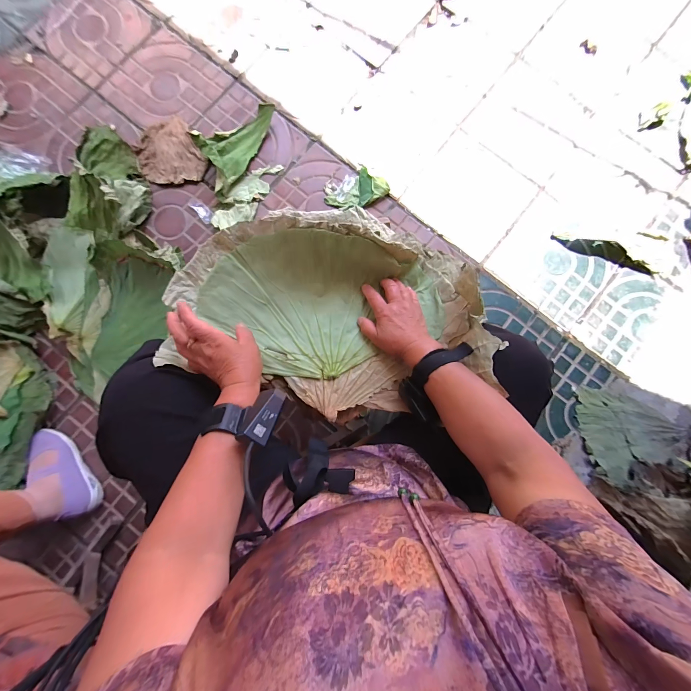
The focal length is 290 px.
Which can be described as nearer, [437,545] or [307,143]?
[437,545]

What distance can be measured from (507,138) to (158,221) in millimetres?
1079

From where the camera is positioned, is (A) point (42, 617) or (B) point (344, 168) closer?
(A) point (42, 617)

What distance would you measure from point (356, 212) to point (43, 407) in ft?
3.312

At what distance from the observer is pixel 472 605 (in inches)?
6.99

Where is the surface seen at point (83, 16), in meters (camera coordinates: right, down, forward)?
(-0.906, -1.141, 1.012)

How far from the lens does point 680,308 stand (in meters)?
0.748

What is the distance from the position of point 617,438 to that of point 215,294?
0.990 metres

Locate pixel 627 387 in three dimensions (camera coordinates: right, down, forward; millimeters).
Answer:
(727, 110, 755)

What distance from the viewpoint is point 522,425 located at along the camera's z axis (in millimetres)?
313

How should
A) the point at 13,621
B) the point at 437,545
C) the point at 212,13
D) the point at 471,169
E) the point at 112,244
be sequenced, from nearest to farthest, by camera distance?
the point at 437,545 → the point at 13,621 → the point at 112,244 → the point at 471,169 → the point at 212,13

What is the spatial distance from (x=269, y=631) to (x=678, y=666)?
199 millimetres

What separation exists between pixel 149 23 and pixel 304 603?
5.378 feet

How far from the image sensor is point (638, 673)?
0.150m

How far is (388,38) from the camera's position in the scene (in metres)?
0.961

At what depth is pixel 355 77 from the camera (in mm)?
934

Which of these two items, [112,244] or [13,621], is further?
[112,244]

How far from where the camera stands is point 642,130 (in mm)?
862

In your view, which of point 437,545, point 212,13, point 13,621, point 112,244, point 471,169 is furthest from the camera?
point 212,13

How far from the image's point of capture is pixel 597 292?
786mm

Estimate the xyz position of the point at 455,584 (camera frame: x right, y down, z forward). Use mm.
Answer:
(72, 156, 190)

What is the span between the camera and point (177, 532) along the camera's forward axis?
0.820 ft

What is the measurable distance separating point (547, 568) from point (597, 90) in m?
1.344
